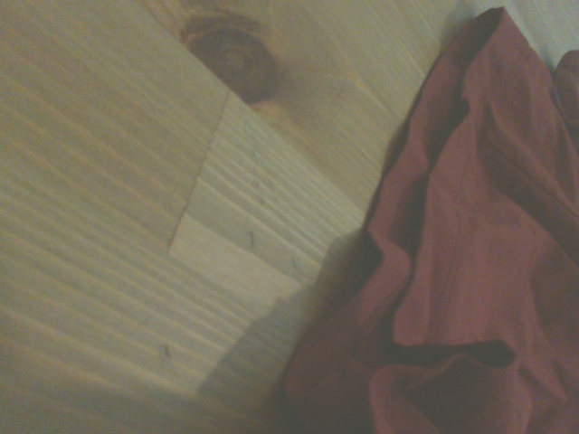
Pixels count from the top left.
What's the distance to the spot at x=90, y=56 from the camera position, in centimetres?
~14.7 centimetres
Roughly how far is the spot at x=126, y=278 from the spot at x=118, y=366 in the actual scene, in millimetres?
~23 millimetres
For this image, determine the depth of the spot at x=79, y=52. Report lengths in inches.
~5.7 inches
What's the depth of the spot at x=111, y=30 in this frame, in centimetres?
~15.3 centimetres
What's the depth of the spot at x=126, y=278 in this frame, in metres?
~0.148 metres
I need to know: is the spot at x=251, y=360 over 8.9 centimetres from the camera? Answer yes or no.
yes
